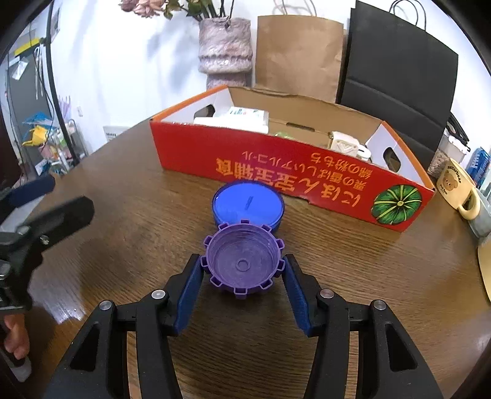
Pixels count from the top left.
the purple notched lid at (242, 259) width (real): 50 millimeters.
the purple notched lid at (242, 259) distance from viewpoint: 121 millimeters.
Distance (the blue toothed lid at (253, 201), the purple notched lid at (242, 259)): 66 millimeters.
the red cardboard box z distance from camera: 159 millimeters.
